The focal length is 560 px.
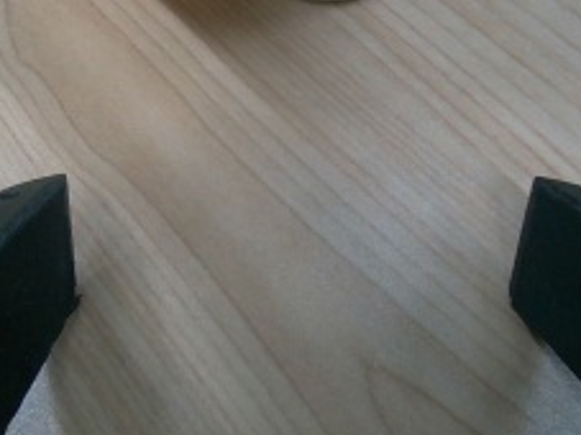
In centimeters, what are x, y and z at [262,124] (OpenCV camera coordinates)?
(-0.6, -2.0, 11.7)

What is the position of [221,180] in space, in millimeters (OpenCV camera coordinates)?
(-14, -7, 110)

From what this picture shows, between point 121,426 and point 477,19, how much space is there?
0.117 meters

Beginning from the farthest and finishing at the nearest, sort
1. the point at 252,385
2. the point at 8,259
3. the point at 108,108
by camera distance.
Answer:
1. the point at 108,108
2. the point at 252,385
3. the point at 8,259

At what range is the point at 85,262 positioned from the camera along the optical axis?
10.1 centimetres

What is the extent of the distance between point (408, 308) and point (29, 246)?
0.065 metres

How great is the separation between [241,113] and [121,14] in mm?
41

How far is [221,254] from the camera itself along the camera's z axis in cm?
10.4

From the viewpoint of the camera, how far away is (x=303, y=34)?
0.419ft

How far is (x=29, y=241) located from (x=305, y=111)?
0.066 metres

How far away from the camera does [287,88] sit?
0.397 feet

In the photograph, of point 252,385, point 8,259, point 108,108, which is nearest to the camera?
point 8,259

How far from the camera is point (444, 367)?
0.100 metres

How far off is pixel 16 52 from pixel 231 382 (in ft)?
0.287

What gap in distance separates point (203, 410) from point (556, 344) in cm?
5.5

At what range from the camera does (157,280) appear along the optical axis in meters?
0.101

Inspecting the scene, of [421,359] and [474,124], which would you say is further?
[474,124]

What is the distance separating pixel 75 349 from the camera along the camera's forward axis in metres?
0.095

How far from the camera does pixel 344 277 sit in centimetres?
10.4

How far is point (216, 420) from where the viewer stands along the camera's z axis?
0.303ft

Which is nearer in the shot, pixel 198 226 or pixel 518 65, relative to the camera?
pixel 198 226

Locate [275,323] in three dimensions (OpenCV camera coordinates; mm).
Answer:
(-3, 19, 100)
